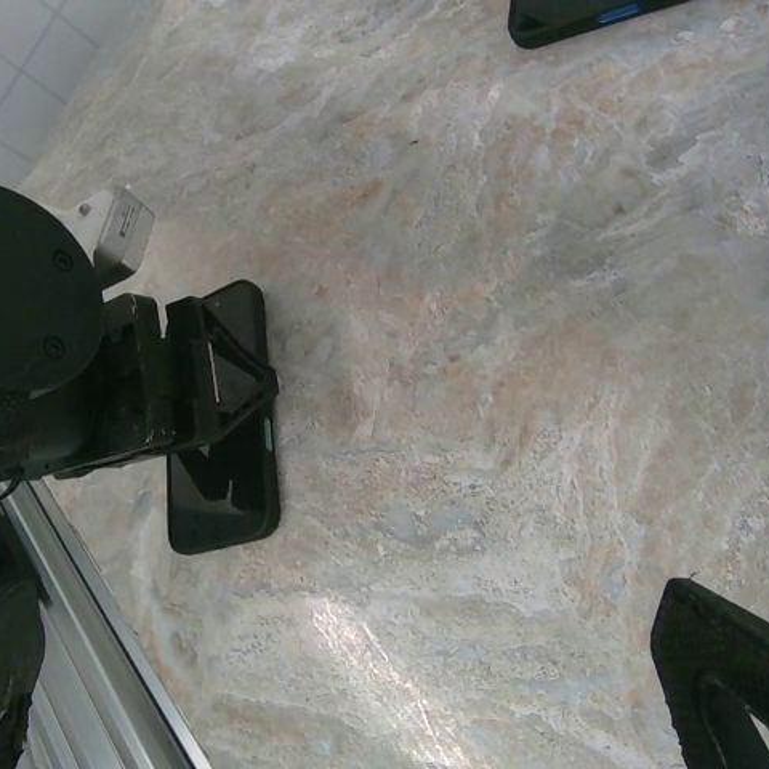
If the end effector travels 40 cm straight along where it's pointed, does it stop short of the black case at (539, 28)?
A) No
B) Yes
A

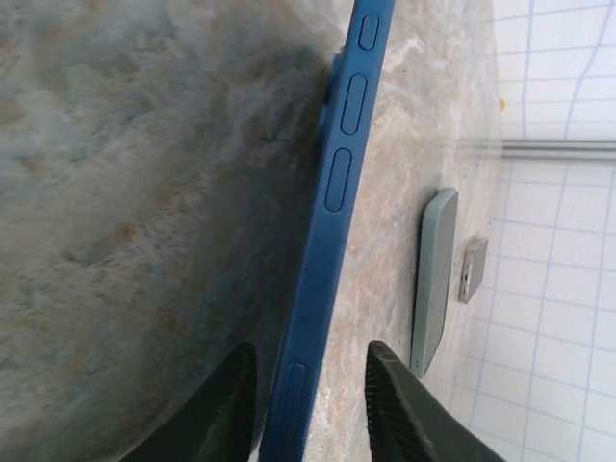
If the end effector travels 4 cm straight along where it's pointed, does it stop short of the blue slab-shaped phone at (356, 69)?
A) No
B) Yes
A

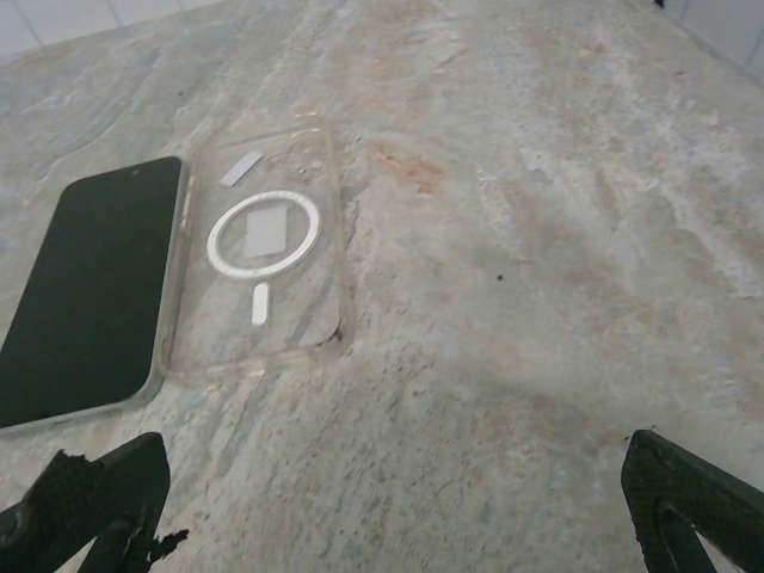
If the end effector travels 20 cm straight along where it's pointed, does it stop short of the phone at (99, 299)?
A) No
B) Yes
A

